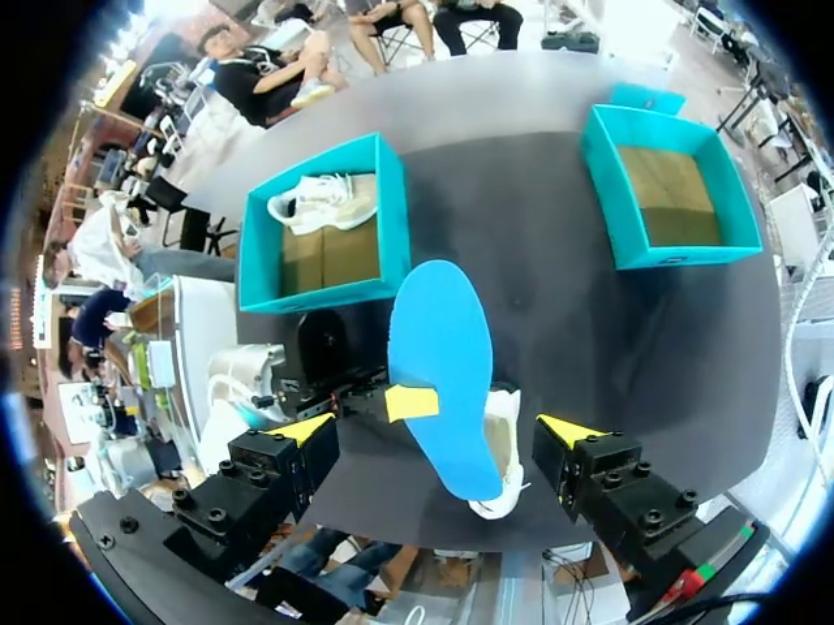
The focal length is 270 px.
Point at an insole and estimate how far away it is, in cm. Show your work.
Position in the image: (447, 373)
Endpoints: (398, 384), (492, 378)
Size in pixels = √((492 − 398)² + (384 − 378)²) = 94 px
Actual size ≈ 7.7 cm
Distance = focal length × actual size / size in pixels = 270 × 7.7 / 94 = 22.1 cm
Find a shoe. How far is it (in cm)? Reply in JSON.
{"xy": [502, 455], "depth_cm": 40.2}
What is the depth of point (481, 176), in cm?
51.3
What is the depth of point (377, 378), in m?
0.273
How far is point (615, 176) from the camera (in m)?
0.347
